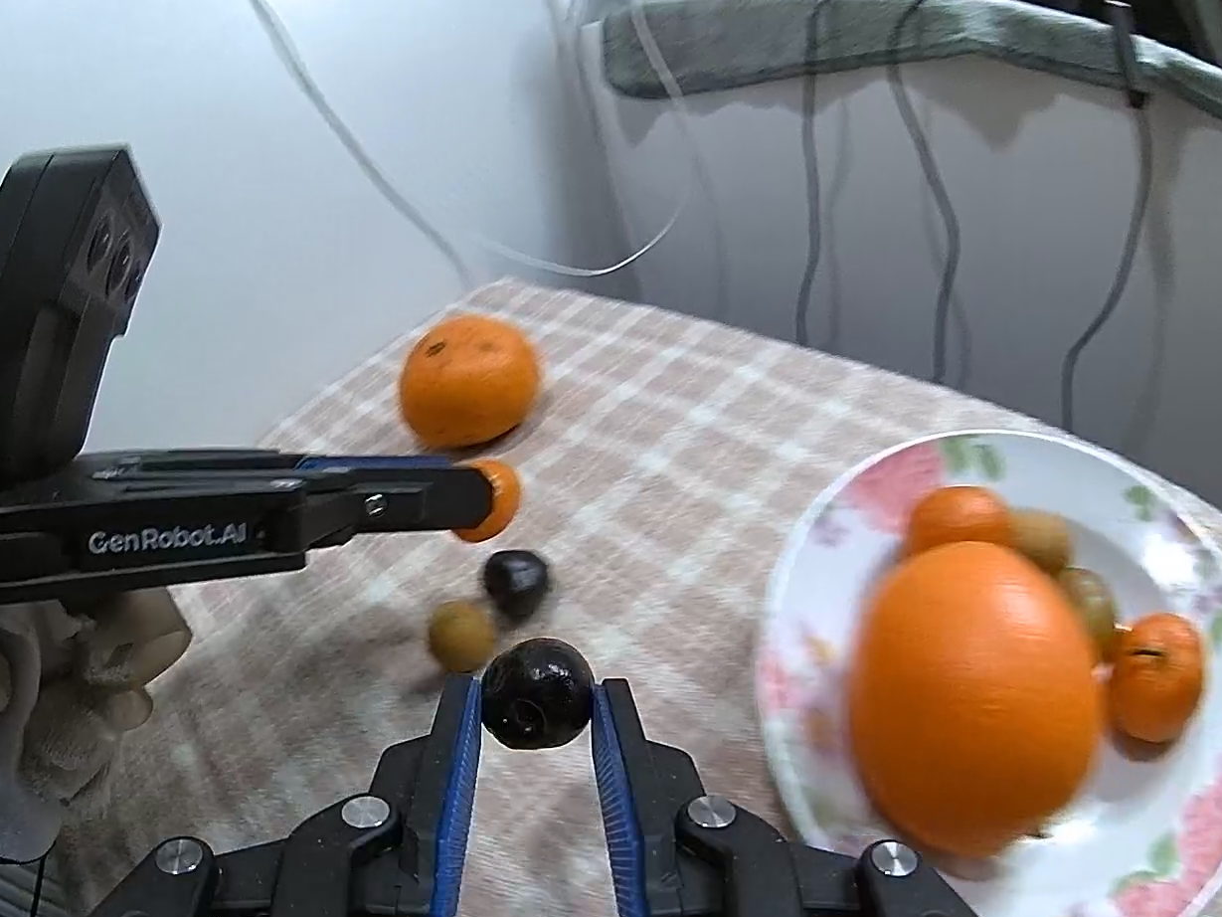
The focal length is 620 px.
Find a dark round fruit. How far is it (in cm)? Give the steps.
Position in the image: (533, 686)
Endpoints: (537, 639), (537, 748)
Span in pixels = 748 − 639 = 109 px
True span ≈ 2.3 cm
Depth = focal length × true span / span in pixels = 620 × 2.3 / 109 = 13.1 cm
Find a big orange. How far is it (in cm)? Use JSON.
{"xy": [974, 700], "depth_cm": 9.4}
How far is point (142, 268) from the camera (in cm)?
15.5
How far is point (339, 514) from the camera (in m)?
0.142
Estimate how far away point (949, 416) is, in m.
0.228
